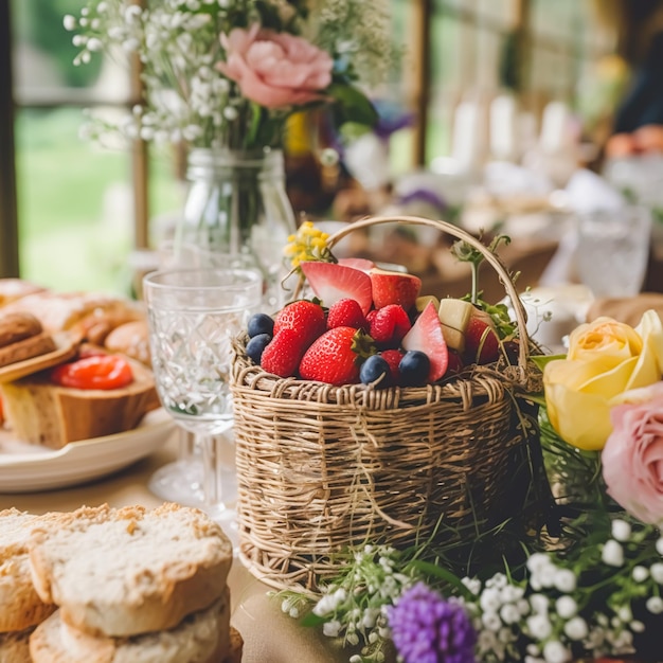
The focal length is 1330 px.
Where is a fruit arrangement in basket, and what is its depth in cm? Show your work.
Pixel: (373, 325)
Opposite edges: (256, 315), (517, 342)
Span in pixels = sqrt((517 - 256)**2 + (342 - 315)**2) = 262 px
Physical span ~ 14.1 cm
Depth = focal length * physical span / span in pixels = 1330 * 14.1 / 262 = 71.6 cm
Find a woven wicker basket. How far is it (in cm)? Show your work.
Pixel: (368, 455)
Opposite edges: (240, 516), (530, 376)
Span in pixels = sqrt((530 - 240)**2 + (516 - 376)**2) = 322 px
Physical span ~ 16.7 cm
Depth = focal length * physical span / span in pixels = 1330 * 16.7 / 322 = 69.0 cm
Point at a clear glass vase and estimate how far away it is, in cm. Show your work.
Pixel: (240, 214)
Opposite edges: (213, 150), (279, 307)
Span in pixels = sqrt((279 - 213)**2 + (307 - 150)**2) = 170 px
Physical span ~ 13.5 cm
Depth = focal length * physical span / span in pixels = 1330 * 13.5 / 170 = 105.6 cm
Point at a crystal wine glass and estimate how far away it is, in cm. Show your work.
Pixel: (200, 360)
Opposite edges: (196, 269), (215, 519)
Span in pixels = sqrt((215 - 196)**2 + (519 - 269)**2) = 251 px
Physical span ~ 15.8 cm
Depth = focal length * physical span / span in pixels = 1330 * 15.8 / 251 = 83.7 cm
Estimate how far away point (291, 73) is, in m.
0.982
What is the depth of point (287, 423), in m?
0.683
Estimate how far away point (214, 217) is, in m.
1.057
